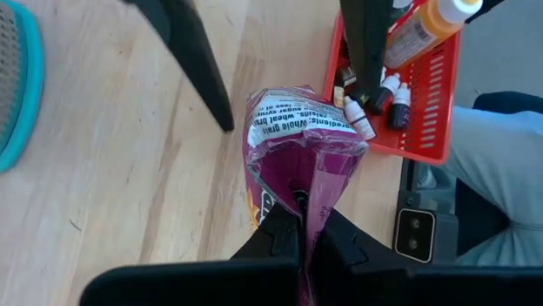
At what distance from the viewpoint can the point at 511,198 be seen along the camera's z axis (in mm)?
588

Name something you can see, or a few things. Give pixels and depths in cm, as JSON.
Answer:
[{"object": "magenta cereal box", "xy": [305, 145], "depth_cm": 8.4}]

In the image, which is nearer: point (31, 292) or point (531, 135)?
point (31, 292)

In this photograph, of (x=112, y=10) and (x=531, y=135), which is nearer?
(x=112, y=10)

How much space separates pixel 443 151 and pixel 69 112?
31.8 centimetres

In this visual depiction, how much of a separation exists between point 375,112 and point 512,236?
543 millimetres

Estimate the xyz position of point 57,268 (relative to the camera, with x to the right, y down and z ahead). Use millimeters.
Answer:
(-172, 93, 226)

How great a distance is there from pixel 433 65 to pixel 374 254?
0.861ft

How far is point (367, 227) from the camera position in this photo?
0.890 feet

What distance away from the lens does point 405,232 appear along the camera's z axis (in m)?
0.26

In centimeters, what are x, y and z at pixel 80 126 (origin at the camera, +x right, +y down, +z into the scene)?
(-16.3, -2.2, 24.1)

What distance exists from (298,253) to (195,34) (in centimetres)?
7.9

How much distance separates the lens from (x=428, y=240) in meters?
0.23

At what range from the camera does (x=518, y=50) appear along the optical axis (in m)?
1.32

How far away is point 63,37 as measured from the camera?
0.813 feet

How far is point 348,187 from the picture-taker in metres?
0.27

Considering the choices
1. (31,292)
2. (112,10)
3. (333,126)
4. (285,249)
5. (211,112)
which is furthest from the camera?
(112,10)

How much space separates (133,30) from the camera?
0.26 metres
